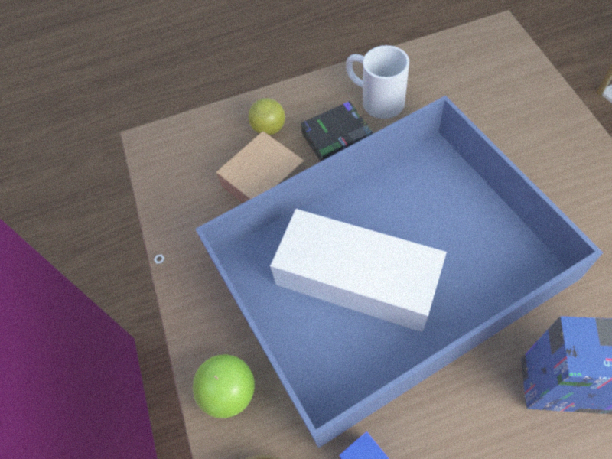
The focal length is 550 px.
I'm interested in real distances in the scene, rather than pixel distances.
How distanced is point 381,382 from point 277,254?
0.203 meters

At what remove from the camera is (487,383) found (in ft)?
2.183

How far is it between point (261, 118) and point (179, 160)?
0.148 m

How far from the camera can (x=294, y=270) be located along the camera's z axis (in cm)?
68.8

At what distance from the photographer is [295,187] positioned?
0.758 meters

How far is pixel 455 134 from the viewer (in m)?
0.809

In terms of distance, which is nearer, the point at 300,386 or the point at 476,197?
the point at 300,386

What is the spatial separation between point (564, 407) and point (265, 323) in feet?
1.204

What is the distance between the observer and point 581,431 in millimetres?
631

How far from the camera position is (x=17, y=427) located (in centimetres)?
82.1

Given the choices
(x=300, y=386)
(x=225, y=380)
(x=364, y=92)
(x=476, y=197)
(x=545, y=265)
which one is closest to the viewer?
(x=225, y=380)

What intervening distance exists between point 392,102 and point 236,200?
0.918ft

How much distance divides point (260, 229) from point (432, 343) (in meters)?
0.284

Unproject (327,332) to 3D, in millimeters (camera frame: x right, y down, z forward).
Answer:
(27, 132, 710)

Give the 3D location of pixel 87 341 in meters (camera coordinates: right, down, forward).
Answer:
(-0.483, 0.248, 1.223)

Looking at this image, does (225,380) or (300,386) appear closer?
(225,380)

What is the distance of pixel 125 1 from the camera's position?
2339 millimetres

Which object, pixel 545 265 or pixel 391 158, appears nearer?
pixel 545 265

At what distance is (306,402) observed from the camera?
67.0cm

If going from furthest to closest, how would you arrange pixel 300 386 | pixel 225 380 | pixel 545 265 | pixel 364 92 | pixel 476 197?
1. pixel 364 92
2. pixel 476 197
3. pixel 545 265
4. pixel 300 386
5. pixel 225 380

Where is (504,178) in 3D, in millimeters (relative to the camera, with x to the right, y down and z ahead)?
(270, -69, 752)

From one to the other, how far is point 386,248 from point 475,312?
0.467ft

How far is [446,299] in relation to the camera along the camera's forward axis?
0.718 meters
